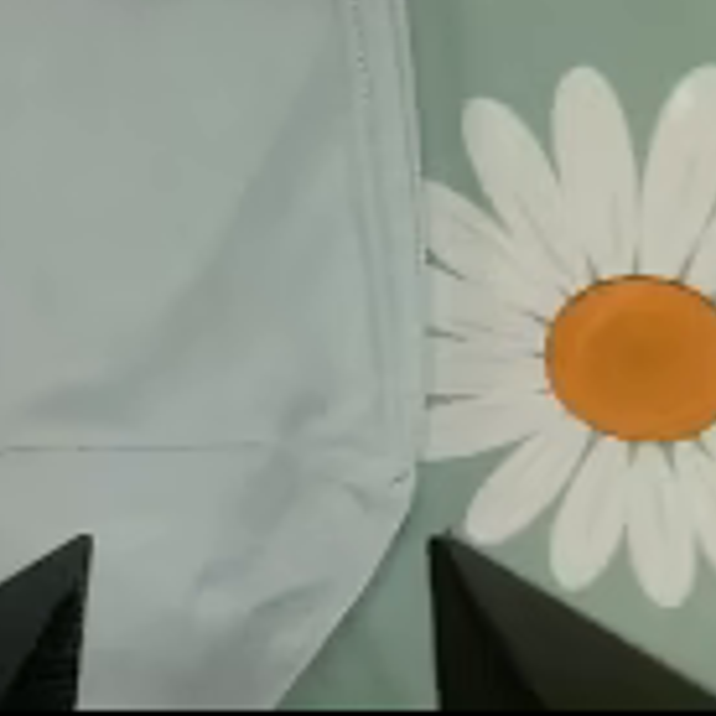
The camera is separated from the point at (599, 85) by 0.24 m.
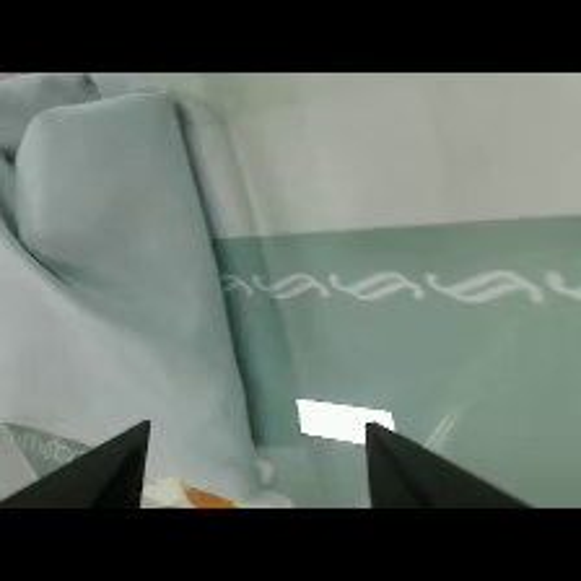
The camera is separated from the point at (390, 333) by 0.22 m.
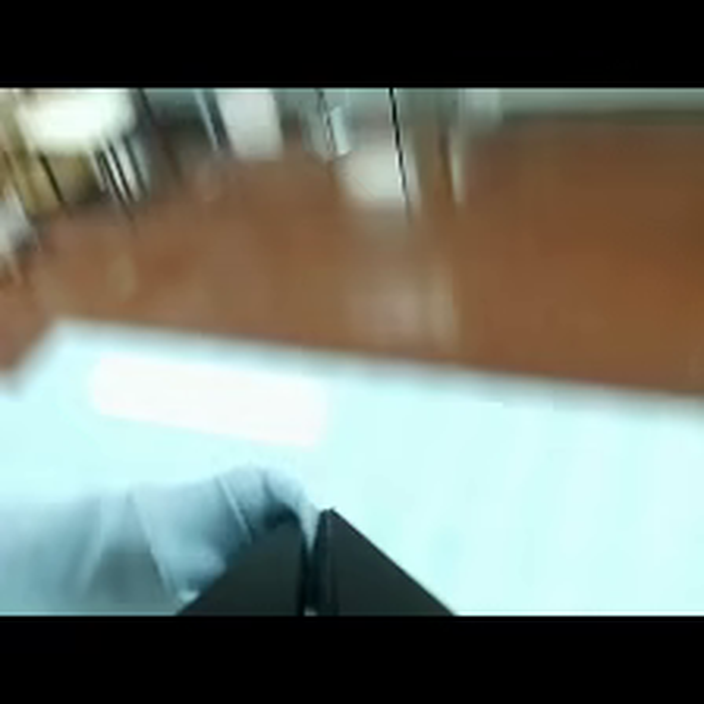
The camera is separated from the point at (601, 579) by 0.67 m.
